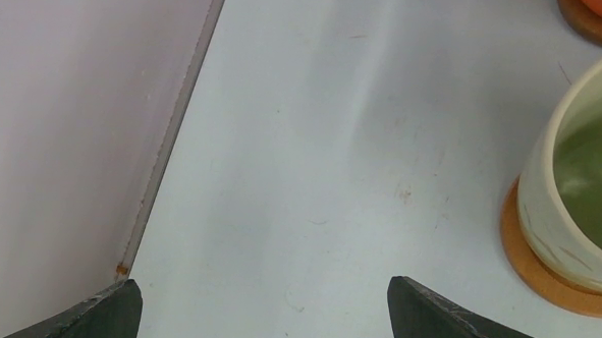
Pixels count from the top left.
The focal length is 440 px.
In the direction the fingers point, how far is the brown coaster seen at (x=598, y=304) ahead of the jaws, in m? Tell me briefly.
Answer: 0.026 m.
Horizontal alignment with the brown coaster seen at (x=598, y=304) requires moving which way, left or right? Tell me briefly.
Answer: Right, that's it.
